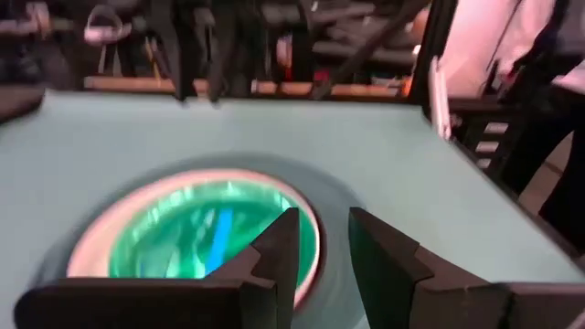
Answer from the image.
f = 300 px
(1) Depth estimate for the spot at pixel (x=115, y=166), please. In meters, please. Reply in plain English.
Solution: The z-distance from the camera to the spot at pixel (x=115, y=166) is 0.384 m.
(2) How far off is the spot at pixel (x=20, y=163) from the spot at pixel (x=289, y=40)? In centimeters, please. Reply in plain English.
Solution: The 3D distance between the spot at pixel (x=289, y=40) and the spot at pixel (x=20, y=163) comes to 74.0 cm.
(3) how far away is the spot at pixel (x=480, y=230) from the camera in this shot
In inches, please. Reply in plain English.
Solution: The z-distance from the camera to the spot at pixel (x=480, y=230) is 12.4 in.
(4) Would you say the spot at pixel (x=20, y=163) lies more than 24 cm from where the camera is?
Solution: yes
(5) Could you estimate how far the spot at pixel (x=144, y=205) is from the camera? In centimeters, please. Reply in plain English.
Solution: In camera coordinates, the spot at pixel (x=144, y=205) has a depth of 26.3 cm.
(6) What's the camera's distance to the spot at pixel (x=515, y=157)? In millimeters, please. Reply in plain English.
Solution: From where the picture was taken, the spot at pixel (x=515, y=157) is about 658 mm away.
